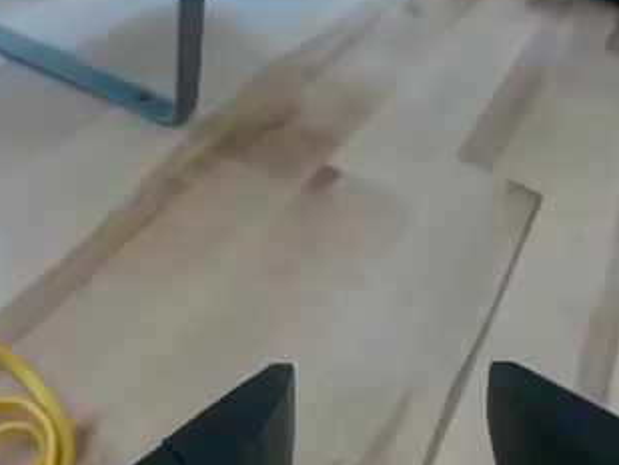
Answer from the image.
Operator: Under 70 cm from the camera, the point at (315, 35)? Yes or no?
Robot: Yes
Operator: Under 47 cm from the camera, the point at (445, 61)? Yes or no?
Robot: Yes
Operator: Under 17 cm from the camera, the point at (319, 247)? Yes or no?
Robot: No
Operator: Under 10 cm from the camera, the point at (613, 227)? Yes or no?
Robot: No
Operator: Under 40 cm from the camera, the point at (361, 263)? Yes or no?
Robot: Yes
